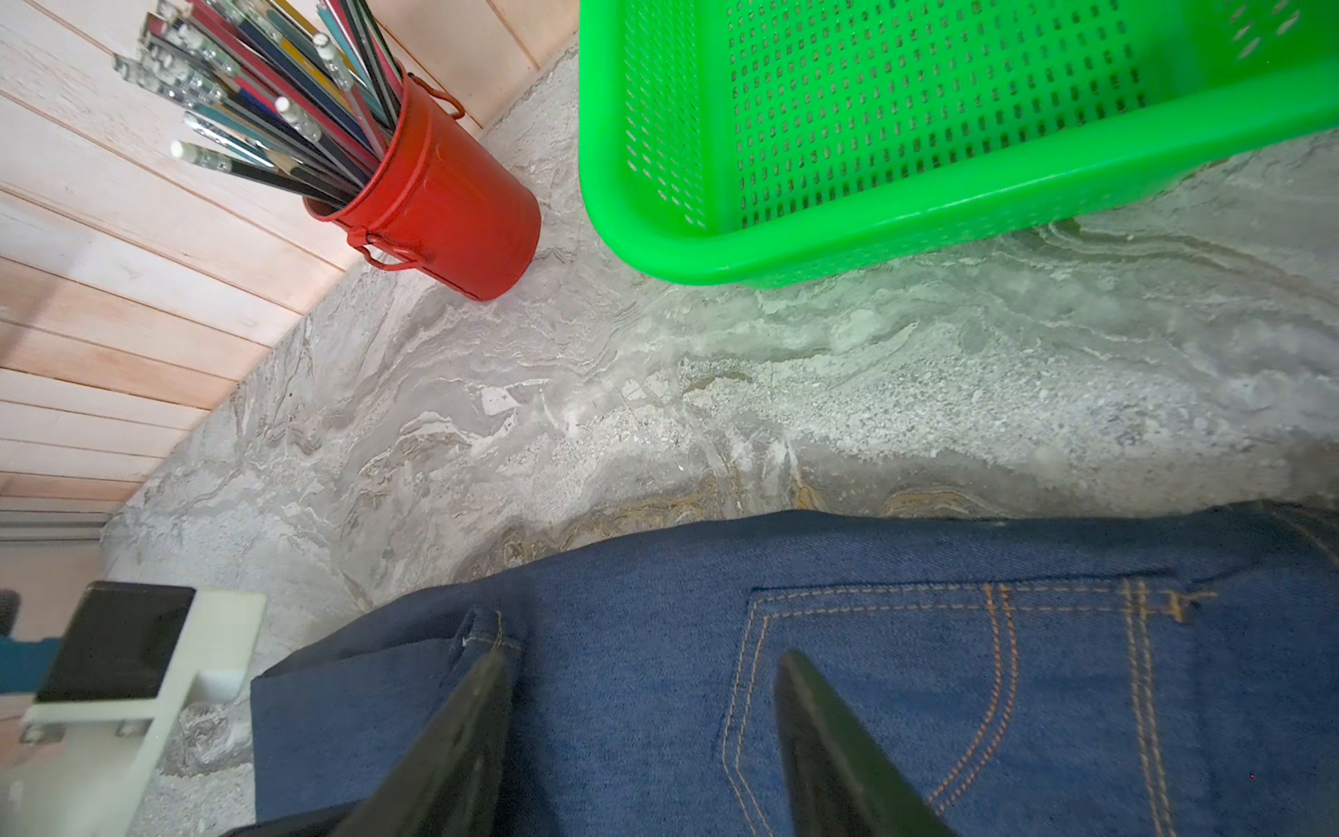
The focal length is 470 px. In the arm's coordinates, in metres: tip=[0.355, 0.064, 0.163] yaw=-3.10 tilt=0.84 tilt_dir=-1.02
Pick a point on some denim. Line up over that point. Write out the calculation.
Denim: pixel (1085, 675)
Spot straight below the gripper: (781, 608)
Error right in the image ≈ 0.096 m
Error up in the image ≈ -0.012 m
Image right, in the arm's axes = (cos(yaw), sin(yaw)) = (cos(-3.10), sin(-3.10)) = (-0.999, -0.042)
Image up, in the arm's axes = (-sin(yaw), cos(yaw)) = (0.042, -0.999)
Move = error right × image right + error up × image up = 0.096 × (-0.999, -0.042) + (-0.012) × (0.042, -0.999) = (-0.096, 0.008) m
New position = tip + move = (0.355, 0.064) + (-0.096, 0.008) = (0.259, 0.072) m
Distance to move = √((-0.096)² + 0.008²) = 0.096 m
Already lined up (within 0.02 m)? 0.096 ≥ 0.02, so no
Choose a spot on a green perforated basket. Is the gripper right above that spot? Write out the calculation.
Green perforated basket: pixel (806, 137)
Spot straight below the gripper: (781, 608)
Error right in the image ≈ 0.023 m
Error up in the image ≈ 0.228 m
Image right, in the arm's axes = (cos(yaw), sin(yaw)) = (cos(-3.10), sin(-3.10)) = (-0.999, -0.042)
Image up, in the arm's axes = (-sin(yaw), cos(yaw)) = (0.042, -0.999)
Move = error right × image right + error up × image up = 0.023 × (-0.999, -0.042) + 0.228 × (0.042, -0.999) = (-0.013, -0.229) m
New position = tip + move = (0.355, 0.064) + (-0.013, -0.229) = (0.342, -0.165) m
Distance to move = √((-0.013)² + (-0.229)²) = 0.229 m
Lined up (within 0.02 m)? 0.229 ≥ 0.02, so no
